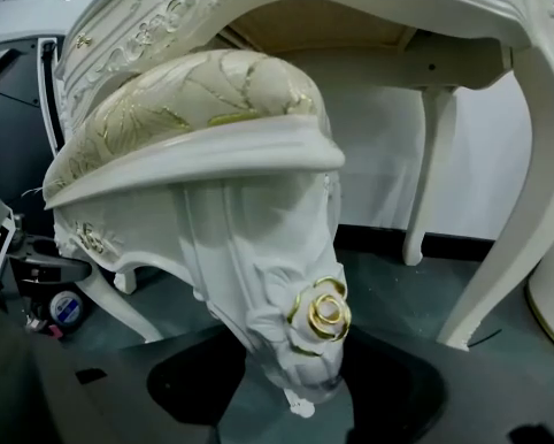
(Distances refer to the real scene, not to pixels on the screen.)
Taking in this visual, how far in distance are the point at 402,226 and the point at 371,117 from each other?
37.7 cm

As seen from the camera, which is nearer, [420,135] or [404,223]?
[420,135]

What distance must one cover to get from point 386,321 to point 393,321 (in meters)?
0.02

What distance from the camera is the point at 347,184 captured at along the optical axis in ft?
1.81

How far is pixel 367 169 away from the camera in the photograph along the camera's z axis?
50.9 centimetres

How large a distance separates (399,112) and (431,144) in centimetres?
14.8

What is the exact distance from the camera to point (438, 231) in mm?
483

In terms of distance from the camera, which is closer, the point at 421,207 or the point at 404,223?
the point at 421,207

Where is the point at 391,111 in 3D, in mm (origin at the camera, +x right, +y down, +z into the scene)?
(325, -337, 412)

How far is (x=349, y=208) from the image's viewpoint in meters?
0.58

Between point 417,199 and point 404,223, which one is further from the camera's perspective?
point 404,223

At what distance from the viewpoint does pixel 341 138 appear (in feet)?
1.63

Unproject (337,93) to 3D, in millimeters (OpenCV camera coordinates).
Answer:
(170, -386, 445)

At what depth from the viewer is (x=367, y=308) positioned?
14.43 inches

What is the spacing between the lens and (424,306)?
32.1 cm

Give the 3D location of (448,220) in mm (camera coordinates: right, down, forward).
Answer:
(607, -25, 456)

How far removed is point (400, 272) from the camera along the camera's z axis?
1.389 feet

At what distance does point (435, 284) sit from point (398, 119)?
49.5 centimetres

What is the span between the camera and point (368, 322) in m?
0.34

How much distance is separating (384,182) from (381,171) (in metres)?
0.04

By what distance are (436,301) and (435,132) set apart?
434mm
